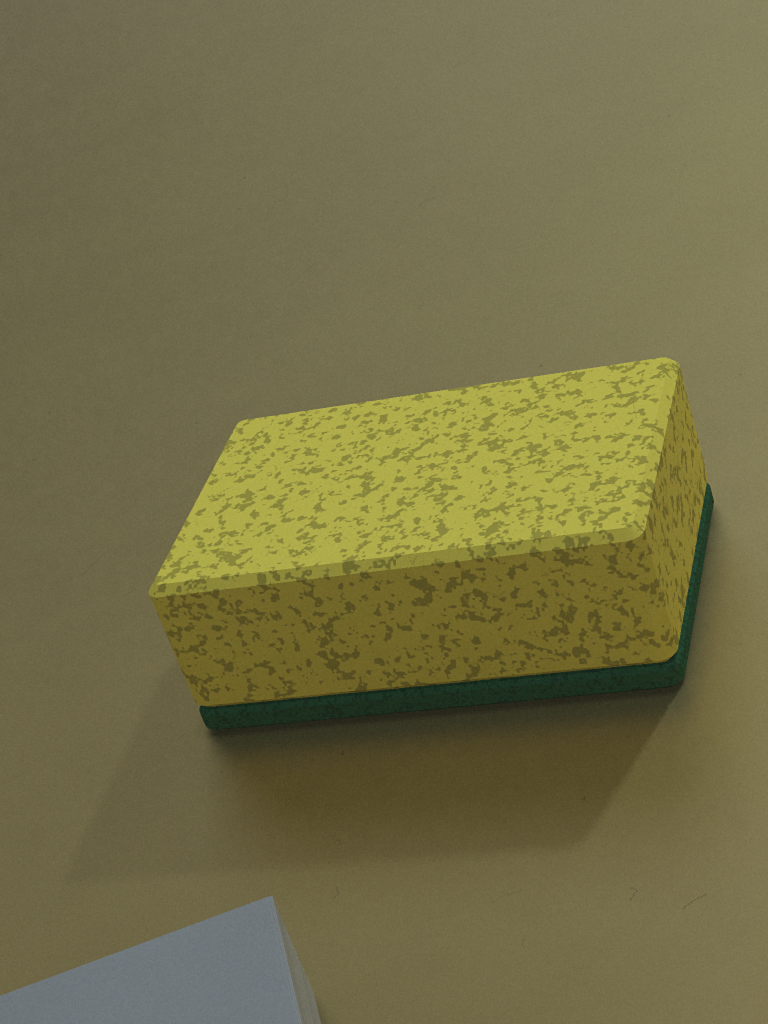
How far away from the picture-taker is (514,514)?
0.44 meters

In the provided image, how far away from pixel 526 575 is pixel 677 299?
7.15 inches

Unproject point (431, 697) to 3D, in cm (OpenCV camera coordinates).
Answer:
(1.0, 4.0, 45.3)

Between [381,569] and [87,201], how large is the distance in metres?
0.40

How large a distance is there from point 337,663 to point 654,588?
0.07 metres

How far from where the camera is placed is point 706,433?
520 mm

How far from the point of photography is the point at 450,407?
1.588 ft

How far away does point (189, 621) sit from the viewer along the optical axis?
0.46 m

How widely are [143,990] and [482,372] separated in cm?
26.0

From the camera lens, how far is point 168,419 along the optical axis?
0.62 m

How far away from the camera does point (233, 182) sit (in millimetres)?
770

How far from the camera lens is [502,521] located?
0.43 meters

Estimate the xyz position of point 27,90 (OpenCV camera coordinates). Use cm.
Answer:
(-16.3, -19.3, 95.0)

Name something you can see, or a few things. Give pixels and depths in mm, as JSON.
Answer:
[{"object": "sponge", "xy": [444, 551], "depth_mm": 432}]

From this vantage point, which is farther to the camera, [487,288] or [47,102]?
[47,102]

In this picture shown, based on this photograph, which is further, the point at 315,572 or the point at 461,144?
the point at 461,144

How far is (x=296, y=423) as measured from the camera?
1.641ft
